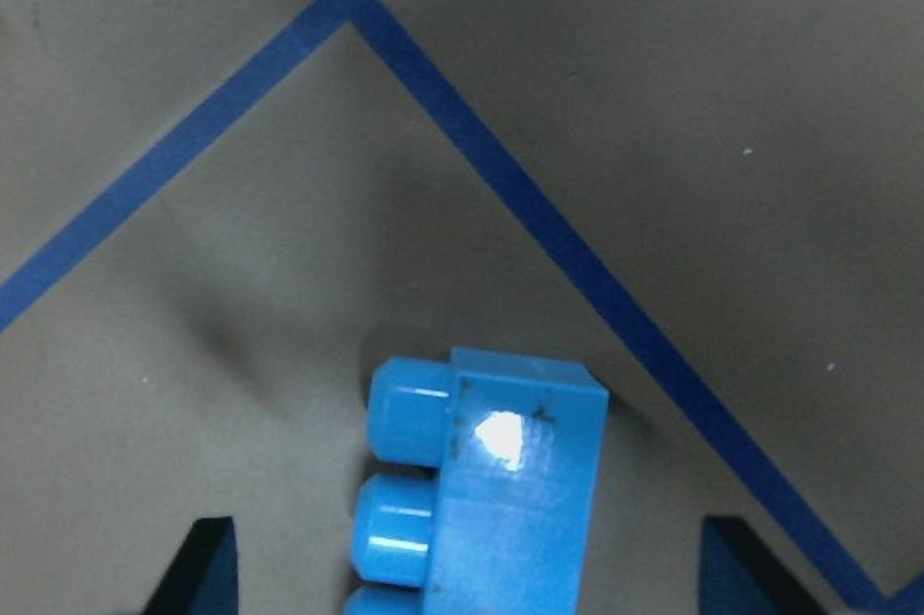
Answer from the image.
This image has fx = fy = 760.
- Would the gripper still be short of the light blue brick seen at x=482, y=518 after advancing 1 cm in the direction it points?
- yes
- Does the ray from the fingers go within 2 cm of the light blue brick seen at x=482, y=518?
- yes
